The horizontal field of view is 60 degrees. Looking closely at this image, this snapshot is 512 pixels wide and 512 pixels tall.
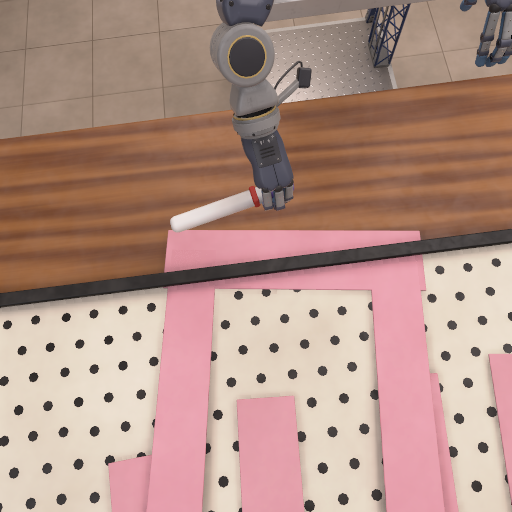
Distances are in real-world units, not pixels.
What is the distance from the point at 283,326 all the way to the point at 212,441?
0.230 m

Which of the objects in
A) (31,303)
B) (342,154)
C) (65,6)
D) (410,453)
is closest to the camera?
(410,453)

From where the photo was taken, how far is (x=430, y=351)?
781 millimetres

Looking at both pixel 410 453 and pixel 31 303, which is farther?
pixel 31 303

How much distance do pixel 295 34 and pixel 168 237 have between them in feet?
4.010

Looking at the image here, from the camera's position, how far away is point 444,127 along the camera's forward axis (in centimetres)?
92.6

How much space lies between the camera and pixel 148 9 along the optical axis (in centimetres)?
202.2

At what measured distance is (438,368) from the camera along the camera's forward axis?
0.772 m

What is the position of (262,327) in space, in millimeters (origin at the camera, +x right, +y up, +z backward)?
(12, -130, -807)

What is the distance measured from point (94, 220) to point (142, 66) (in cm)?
128.6

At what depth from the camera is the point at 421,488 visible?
2.300 ft

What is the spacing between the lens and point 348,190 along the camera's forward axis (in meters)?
0.891

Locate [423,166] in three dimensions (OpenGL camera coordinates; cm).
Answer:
(34.0, 18.2, -90.0)

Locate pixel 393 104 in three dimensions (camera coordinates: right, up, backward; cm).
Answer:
(29.4, 32.4, -94.8)

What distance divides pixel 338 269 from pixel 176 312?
312mm

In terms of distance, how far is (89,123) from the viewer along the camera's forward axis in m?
1.845

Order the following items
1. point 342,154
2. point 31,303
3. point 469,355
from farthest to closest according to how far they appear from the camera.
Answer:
point 342,154 → point 31,303 → point 469,355

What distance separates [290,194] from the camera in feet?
2.139

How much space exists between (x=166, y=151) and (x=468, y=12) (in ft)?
5.655

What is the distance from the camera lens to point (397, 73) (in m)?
1.856

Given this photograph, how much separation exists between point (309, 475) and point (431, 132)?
70.5 centimetres

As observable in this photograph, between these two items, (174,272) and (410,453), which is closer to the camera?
(410,453)
